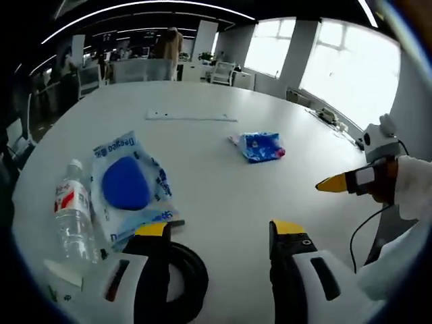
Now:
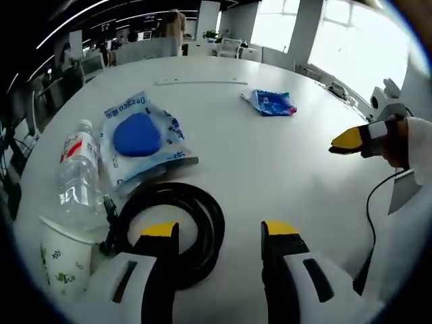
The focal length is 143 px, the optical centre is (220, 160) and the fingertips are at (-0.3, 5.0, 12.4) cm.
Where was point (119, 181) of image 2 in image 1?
[113, 236]
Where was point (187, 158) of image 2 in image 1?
[174, 221]
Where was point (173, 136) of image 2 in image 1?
[160, 191]
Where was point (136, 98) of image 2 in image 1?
[124, 139]
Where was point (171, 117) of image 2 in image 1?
[159, 167]
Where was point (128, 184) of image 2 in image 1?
[121, 242]
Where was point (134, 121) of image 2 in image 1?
[123, 166]
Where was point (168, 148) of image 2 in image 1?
[156, 205]
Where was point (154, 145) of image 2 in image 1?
[142, 199]
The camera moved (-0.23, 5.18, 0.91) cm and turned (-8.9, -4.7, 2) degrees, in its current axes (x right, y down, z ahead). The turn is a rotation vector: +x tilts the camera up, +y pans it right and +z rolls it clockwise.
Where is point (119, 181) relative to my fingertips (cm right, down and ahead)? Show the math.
Same point in image 1: (113, 236)
Lens distortion: too large to triangulate
Depth ~ 13.0 cm
Right of the camera ~ -11.2 cm
Down from the camera ~ 2.3 cm
Offset = (right, down, depth) - fingertips = (-11.2, 2.3, 13.0) - (-0.3, 5.0, 12.4) = (-10.9, -2.7, 0.6) cm
Between the fingers? no
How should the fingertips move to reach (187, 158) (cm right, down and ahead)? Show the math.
Same point in image 1: (174, 221)
Lens distortion: too large to triangulate
Depth ~ 16.4 cm
Right of the camera = (x - centre x) * depth / focal length = (187 - 220) * 16.4 / 143 = -3.8 cm
Down from the camera = (y - centre y) * depth / focal length = (158 - 160) * 16.4 / 143 = -0.2 cm
Offset = (right, down, depth) - fingertips = (-3.8, -0.2, 16.4) - (-0.3, 5.0, 12.4) = (-3.5, -5.2, 4.0) cm
Between the fingers? no
